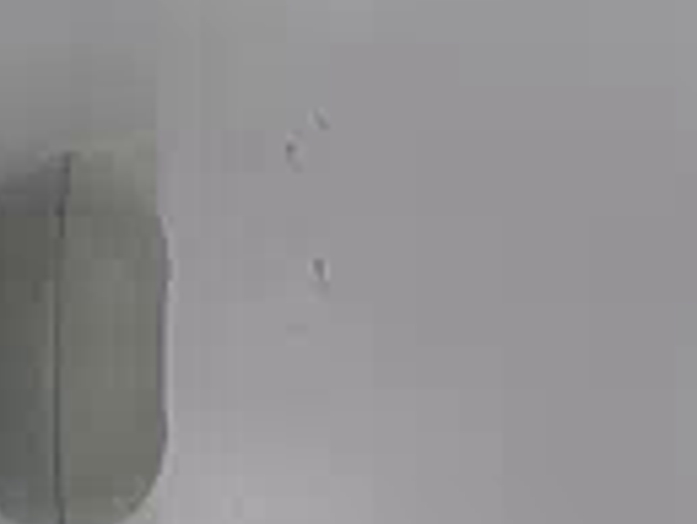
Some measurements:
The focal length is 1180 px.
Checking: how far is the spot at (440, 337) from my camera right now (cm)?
31.2 cm from the camera.
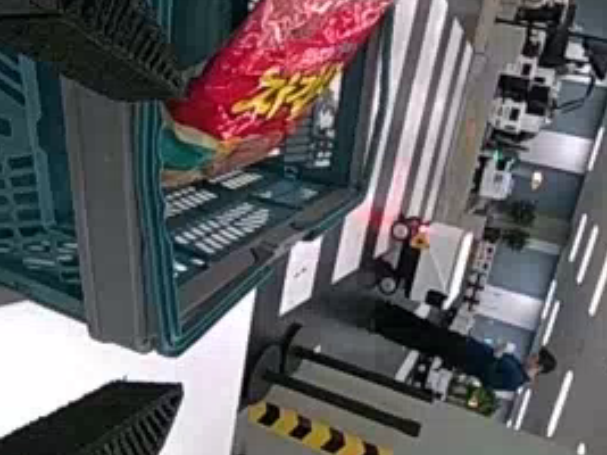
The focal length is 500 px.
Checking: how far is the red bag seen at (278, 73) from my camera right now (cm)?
33.3 cm from the camera.
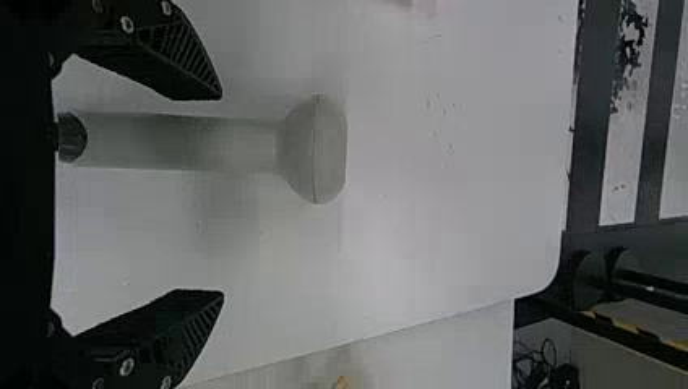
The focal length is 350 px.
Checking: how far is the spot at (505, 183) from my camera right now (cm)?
37.9 cm from the camera.
